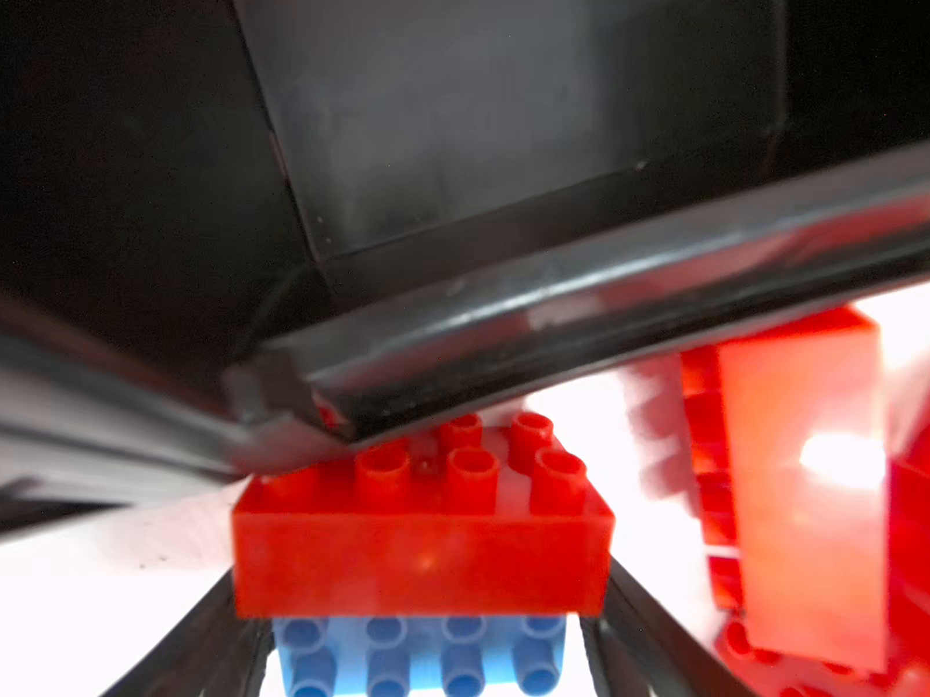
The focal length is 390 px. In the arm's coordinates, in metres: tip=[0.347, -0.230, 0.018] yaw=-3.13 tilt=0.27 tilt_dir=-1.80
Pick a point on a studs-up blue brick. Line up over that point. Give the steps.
Studs-up blue brick: at (378, 657)
Where the gripper would land: (424, 563)
Error right in the image ≈ -0.010 m
Error up in the image ≈ -0.004 m
Image right, in the arm's axes = (cos(yaw), sin(yaw)) = (cos(-3.13), sin(-3.13)) = (-1.000, -0.012)
Image up, in the arm's axes = (-sin(yaw), cos(yaw)) = (0.012, -1.000)
Move = error right · image right + error up · image up = -0.010 · (-1.000, -0.012) + (-0.004) · (0.012, -1.000) = (0.010, 0.004) m
Goal = tip + move = (0.347, -0.230) + (0.010, 0.004) = (0.357, -0.226) m
Distance to move = √(0.010² + 0.004²) = 0.011 m
Lined up to begin with (within 0.02 m)? 0.011 < 0.02, so yes
